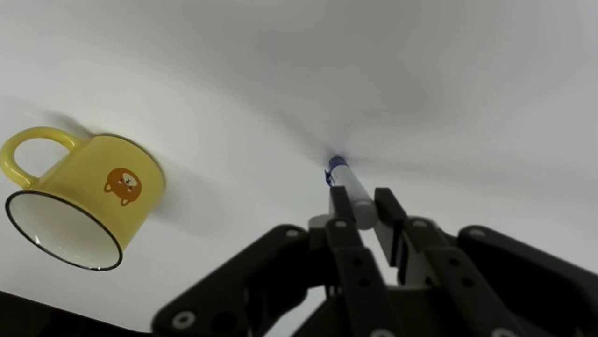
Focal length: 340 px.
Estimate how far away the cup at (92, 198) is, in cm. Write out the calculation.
Actual span ≈ 12.5 cm
Endpoints: (4, 143), (140, 228)
Span in pixels = √((140 − 4)² + (228 − 143)²) = 160 px
Depth = focal length × actual span ÷ span in pixels = 340 × 12.5 ÷ 160 = 26.6 cm
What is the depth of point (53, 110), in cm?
31.1
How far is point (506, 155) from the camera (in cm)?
25.1
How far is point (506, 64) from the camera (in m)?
0.211
